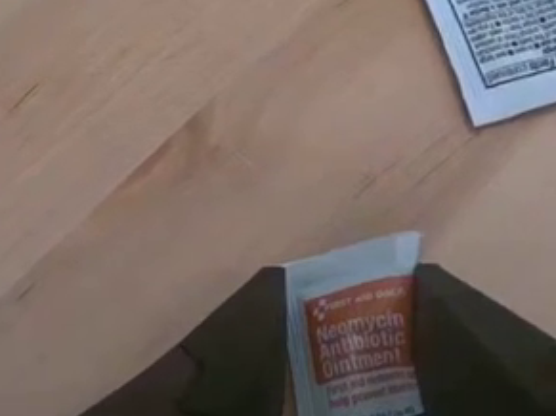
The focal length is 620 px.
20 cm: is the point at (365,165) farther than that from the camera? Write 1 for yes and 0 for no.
0

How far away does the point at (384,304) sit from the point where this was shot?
10.4 cm

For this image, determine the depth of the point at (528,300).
10.9 cm

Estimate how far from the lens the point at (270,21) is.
12.4 cm

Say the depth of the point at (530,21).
12.3 cm

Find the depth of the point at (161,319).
11.0 cm

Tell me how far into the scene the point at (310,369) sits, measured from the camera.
10.2 cm

